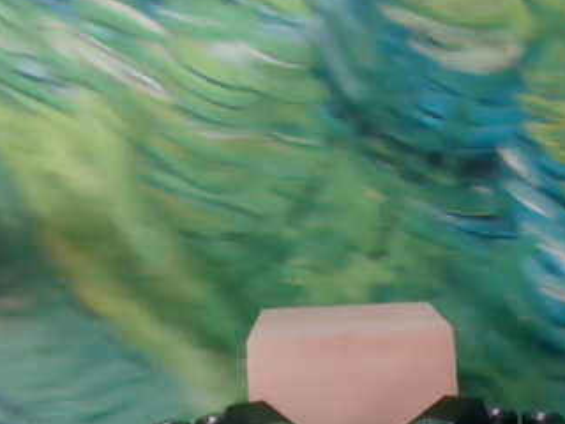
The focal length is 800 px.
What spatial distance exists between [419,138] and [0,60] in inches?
7.18

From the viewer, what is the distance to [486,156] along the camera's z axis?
13.38 inches

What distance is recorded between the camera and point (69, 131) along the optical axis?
355mm

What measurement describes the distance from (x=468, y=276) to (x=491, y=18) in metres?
0.113

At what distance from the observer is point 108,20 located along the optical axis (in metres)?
0.350

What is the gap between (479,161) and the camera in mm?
340

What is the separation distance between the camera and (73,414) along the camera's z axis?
1.197 ft

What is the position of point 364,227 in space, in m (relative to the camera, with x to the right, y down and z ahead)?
(0.036, 0.007, 0.347)

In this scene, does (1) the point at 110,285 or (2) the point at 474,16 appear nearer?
(2) the point at 474,16

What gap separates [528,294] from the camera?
0.342 m

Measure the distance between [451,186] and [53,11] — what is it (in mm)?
186

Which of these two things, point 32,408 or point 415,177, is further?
point 32,408

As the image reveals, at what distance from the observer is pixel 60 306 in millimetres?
361

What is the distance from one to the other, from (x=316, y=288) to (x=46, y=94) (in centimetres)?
14.3

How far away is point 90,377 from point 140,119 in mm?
115

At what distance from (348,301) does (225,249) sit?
0.058 meters

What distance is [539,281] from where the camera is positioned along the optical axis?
0.341m

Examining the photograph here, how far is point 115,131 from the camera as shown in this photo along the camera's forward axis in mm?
353

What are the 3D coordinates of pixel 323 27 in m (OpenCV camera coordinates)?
(0.018, -0.079, 0.341)

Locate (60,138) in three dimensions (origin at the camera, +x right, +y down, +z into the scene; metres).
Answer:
(-0.095, -0.032, 0.355)

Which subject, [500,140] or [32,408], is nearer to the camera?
[500,140]
